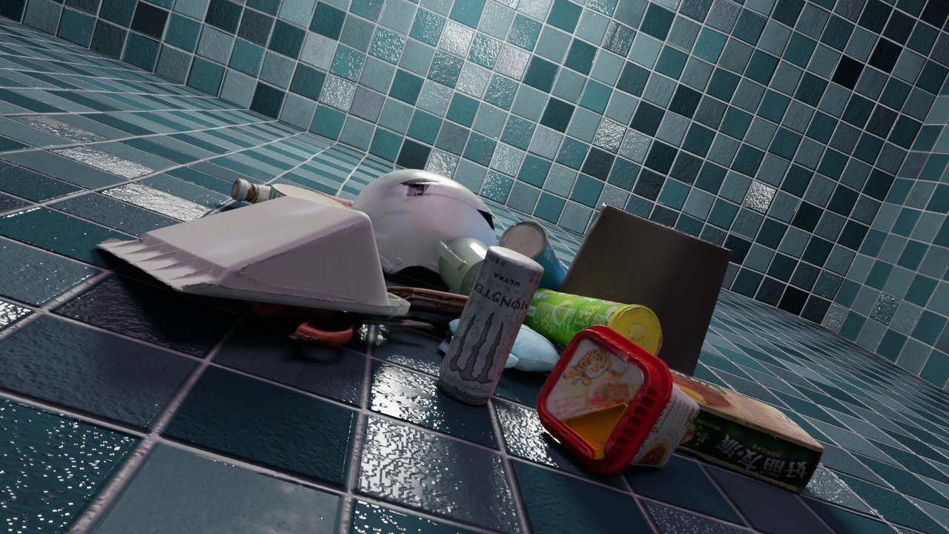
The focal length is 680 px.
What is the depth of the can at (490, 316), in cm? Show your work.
Opposite edges: (518, 253), (459, 400)
Real span parallel to the image plane ≈ 15.3 cm
Apparent span = sqrt((518 - 459)^2 + (400 - 253)^2) = 158 px
Depth = focal length * real span / apparent span = 680 * 15.3 / 158 = 65.8 cm
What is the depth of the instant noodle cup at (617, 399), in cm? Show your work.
Opposite edges: (553, 367), (678, 445)
Real span parallel to the image plane ≈ 14.1 cm
Apparent span = sqrt((678 - 553)^2 + (445 - 367)^2) = 147 px
Depth = focal length * real span / apparent span = 680 * 14.1 / 147 = 65.2 cm
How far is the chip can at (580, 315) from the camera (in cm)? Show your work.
Opposite edges: (527, 313), (662, 336)
Real span parallel to the image plane ≈ 16.7 cm
Apparent span = sqrt((662 - 527)^2 + (336 - 313)^2) = 137 px
Depth = focal length * real span / apparent span = 680 * 16.7 / 137 = 82.9 cm
